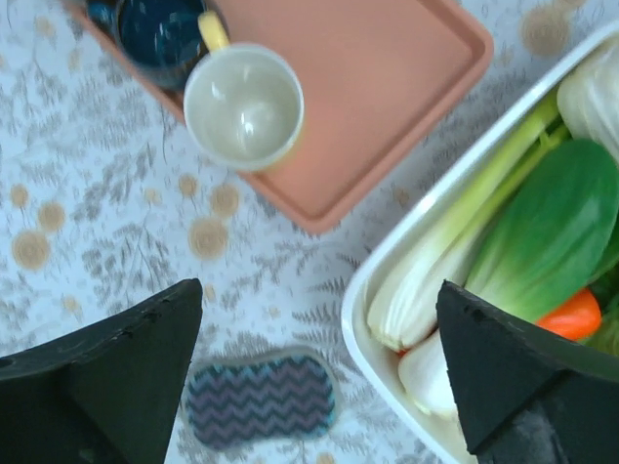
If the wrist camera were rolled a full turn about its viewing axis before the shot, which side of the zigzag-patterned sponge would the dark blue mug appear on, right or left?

left

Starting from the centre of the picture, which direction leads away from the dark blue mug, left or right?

right

